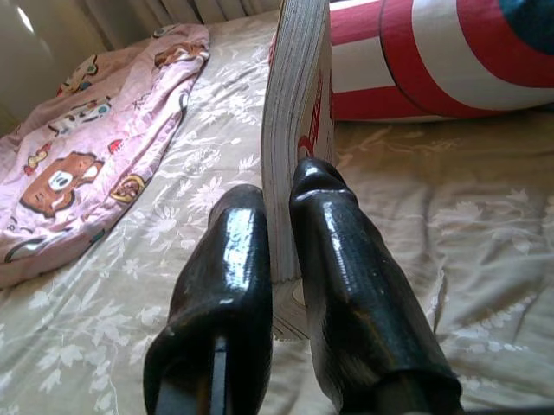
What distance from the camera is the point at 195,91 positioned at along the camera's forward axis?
101.6 centimetres

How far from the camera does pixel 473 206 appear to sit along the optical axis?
486 mm

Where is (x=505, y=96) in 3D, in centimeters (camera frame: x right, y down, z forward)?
(34.4, -16.1, 50.4)

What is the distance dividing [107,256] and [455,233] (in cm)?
58.7

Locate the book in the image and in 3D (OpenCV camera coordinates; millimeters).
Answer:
(298, 104), at (6, -26, 89)

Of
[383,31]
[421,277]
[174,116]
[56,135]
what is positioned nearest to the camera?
[421,277]

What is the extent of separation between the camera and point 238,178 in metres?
0.691

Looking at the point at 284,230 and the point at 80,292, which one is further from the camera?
the point at 80,292

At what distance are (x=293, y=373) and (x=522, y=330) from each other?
25.4 centimetres

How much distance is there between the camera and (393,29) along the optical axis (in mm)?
523

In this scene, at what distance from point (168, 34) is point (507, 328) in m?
1.313

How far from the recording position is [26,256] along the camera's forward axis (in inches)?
25.05

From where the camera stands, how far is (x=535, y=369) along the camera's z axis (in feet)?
1.112

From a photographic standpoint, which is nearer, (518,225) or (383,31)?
(518,225)

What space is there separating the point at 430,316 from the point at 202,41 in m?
1.131

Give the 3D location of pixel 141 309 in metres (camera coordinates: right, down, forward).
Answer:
(-0.205, 0.162, 0.538)

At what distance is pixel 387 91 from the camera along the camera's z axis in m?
0.560

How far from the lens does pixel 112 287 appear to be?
0.587m
